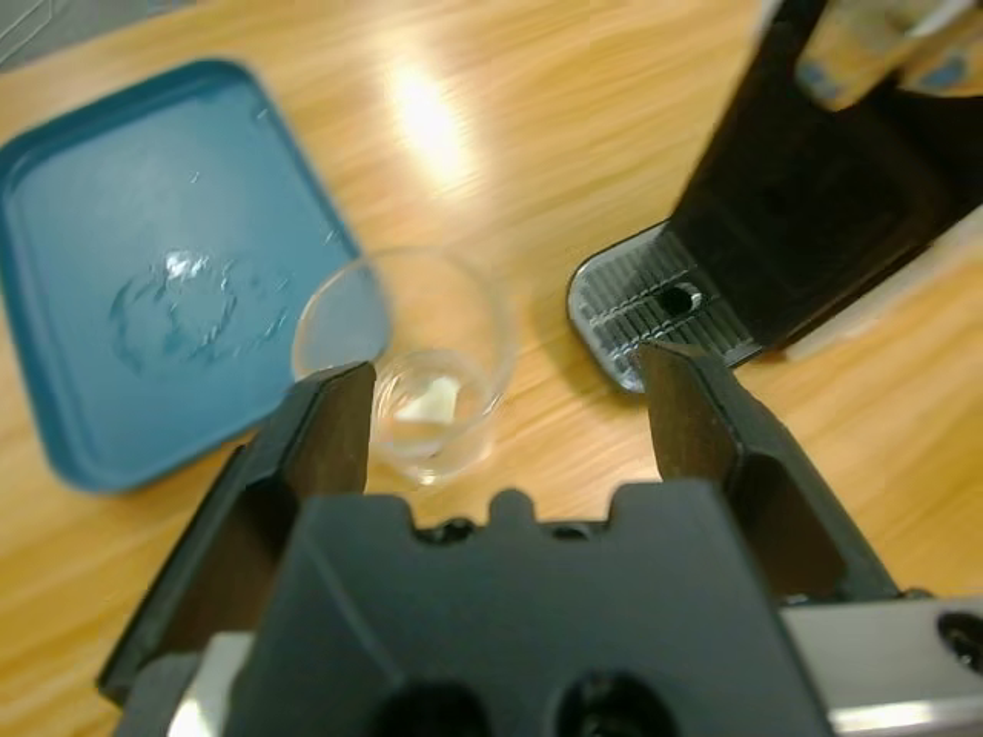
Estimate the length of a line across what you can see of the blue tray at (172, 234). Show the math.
Actual size ~ 17.1 cm
Opposite edges: (14, 337), (328, 202)
Apparent size = sqrt((328 - 14)**2 + (337 - 202)**2) = 342 px
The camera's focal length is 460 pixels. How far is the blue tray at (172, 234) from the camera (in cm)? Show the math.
Depth = focal length * actual size / apparent size = 460 * 17.1 / 342 = 23.0 cm
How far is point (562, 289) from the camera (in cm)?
25.2
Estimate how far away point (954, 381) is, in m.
0.245
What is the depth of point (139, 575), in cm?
19.7
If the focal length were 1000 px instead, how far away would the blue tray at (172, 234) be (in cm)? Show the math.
Depth = focal length * actual size / apparent size = 1000 * 17.1 / 342 = 50.0 cm
